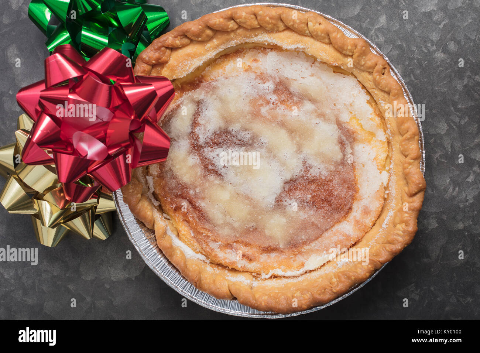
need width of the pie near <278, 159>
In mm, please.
I'd say 231 millimetres.
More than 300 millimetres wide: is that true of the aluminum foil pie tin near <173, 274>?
no
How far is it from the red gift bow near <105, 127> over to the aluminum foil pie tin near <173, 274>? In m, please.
Somewhere around 0.125 metres.
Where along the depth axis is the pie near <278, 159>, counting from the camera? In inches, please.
15.1 inches from the camera.
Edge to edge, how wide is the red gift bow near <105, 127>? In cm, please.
Just about 9.5 centimetres.
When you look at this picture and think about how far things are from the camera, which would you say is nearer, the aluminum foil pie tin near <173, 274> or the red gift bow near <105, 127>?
That's the red gift bow.
